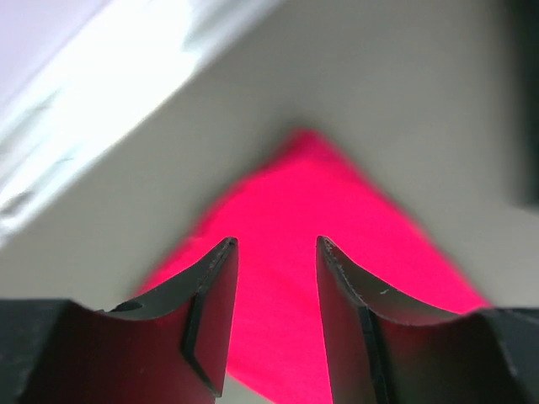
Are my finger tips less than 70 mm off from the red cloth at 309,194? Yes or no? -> No.
